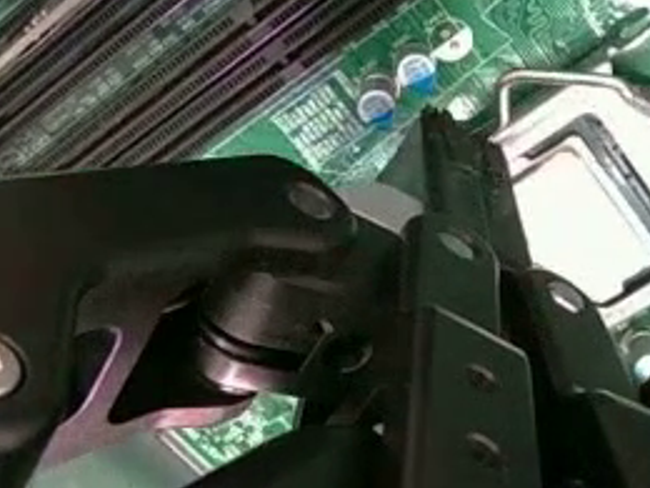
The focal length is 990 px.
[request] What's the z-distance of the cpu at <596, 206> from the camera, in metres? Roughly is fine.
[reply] 0.17 m.
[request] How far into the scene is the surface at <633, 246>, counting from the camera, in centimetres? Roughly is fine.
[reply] 18 cm.
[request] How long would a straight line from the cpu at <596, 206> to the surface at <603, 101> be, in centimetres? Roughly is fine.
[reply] 2 cm.
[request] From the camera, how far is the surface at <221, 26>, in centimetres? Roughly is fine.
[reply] 16 cm.
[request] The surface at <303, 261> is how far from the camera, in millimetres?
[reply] 111 mm.
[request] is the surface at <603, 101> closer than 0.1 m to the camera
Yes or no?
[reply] No.
